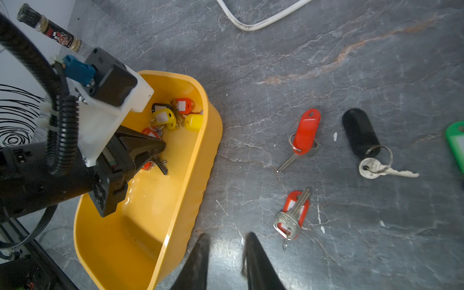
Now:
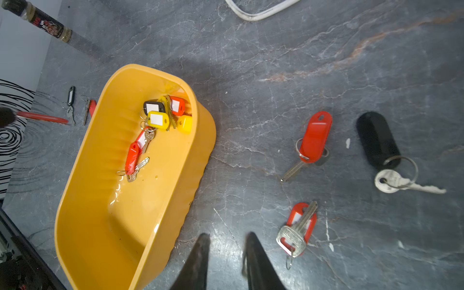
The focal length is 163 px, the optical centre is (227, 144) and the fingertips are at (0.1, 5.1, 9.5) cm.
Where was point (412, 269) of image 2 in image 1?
[392, 245]
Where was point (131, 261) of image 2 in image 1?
[149, 259]
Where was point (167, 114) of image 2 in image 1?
[174, 114]
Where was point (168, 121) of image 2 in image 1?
[175, 120]
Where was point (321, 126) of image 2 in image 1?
[311, 122]
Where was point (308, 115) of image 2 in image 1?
[300, 112]
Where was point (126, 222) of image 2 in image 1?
[140, 221]
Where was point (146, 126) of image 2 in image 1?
[153, 126]
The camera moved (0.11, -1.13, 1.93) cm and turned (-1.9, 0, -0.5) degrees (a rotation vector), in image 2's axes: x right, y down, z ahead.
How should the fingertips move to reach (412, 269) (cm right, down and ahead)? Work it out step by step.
Match in image 1: (392, 245)
Lens distortion: small
With the camera's turn undone = (392, 245) rotated by (1.9, 0, 0.5) degrees = (388, 239)
Disparity in y = 239 - 269 = -30 px
Pixels from centre = 239 - 144 = 95 px
Depth = (focal length * move down - pixels from centre * move ahead) / disparity = (163 * (-1.13) - 95 * 1.93) / (-30) = (-184.19 - 183.35) / (-30) = -367.54 / (-30) = 12.3 cm
Right of the camera ≈ 14.0 cm
Down from the camera ≈ 8.9 cm
Offset = (right, down, depth) - fingertips = (14.0, 8.9, 12.3) - (0.1, 5.1, 9.5) = (13.9, 3.8, 2.8) cm
Between the fingers? no
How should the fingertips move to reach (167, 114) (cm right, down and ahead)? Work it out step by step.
Match in image 1: (174, 114)
Lens distortion: small
With the camera's turn undone = (174, 114) rotated by (1.9, 0, 0.5) degrees = (174, 108)
Disparity in x = 174 - 167 = 7 px, too small to triangulate
Depth by eye ≈ 22.9 cm
Right of the camera ≈ -8.5 cm
Down from the camera ≈ -3.9 cm
Offset = (right, down, depth) - fingertips = (-8.5, -3.9, 22.9) - (0.1, 5.1, 9.5) = (-8.6, -9.0, 13.4) cm
Between the fingers? no
